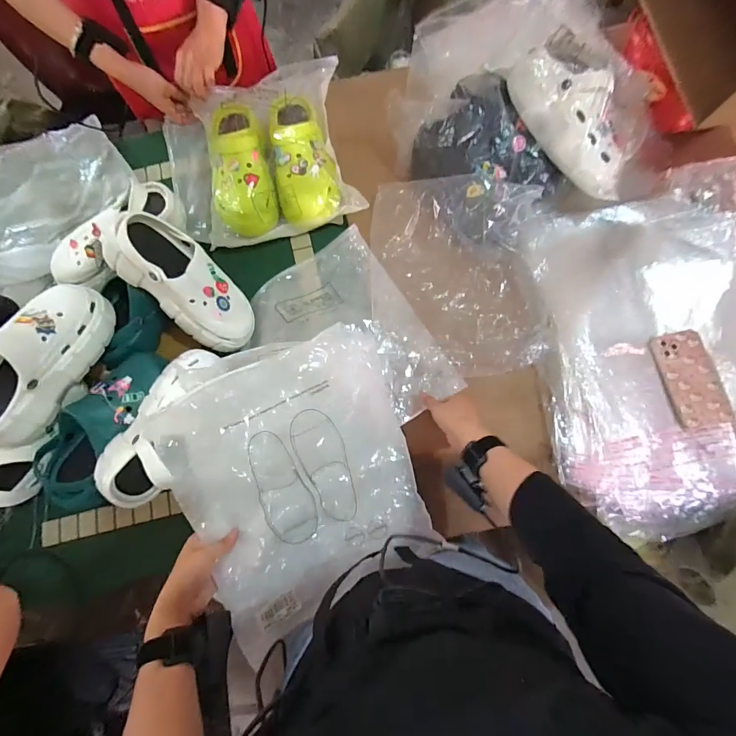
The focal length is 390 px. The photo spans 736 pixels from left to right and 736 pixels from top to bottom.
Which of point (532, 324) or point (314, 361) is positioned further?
point (532, 324)

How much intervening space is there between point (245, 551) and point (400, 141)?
75.5 centimetres

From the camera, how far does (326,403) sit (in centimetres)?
55.7

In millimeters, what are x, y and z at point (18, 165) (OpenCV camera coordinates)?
(-684, -396, 755)

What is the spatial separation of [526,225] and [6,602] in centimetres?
92.2

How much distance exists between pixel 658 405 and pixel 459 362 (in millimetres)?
315

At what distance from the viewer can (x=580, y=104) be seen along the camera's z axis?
2.017ft

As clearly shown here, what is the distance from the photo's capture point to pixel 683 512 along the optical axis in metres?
0.608

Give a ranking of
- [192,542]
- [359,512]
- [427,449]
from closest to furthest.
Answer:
[192,542]
[359,512]
[427,449]

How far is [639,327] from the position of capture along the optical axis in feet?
2.119

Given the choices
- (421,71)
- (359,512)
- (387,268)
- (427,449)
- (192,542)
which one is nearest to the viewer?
(192,542)

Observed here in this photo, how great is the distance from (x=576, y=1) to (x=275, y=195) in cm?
67.2

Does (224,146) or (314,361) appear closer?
(314,361)

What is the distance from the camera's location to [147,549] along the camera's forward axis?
0.628 metres

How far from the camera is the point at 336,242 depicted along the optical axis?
73.0 centimetres

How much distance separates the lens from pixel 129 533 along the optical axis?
0.632 meters

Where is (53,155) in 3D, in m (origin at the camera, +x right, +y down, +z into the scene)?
(-0.626, -0.424, 0.767)

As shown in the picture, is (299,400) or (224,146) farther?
(224,146)

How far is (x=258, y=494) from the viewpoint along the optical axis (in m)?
0.522

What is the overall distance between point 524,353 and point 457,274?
0.191 meters

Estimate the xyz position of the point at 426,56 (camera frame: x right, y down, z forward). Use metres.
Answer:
(0.121, -0.646, 0.801)

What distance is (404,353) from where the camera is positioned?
665 mm

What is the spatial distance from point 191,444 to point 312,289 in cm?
34.0
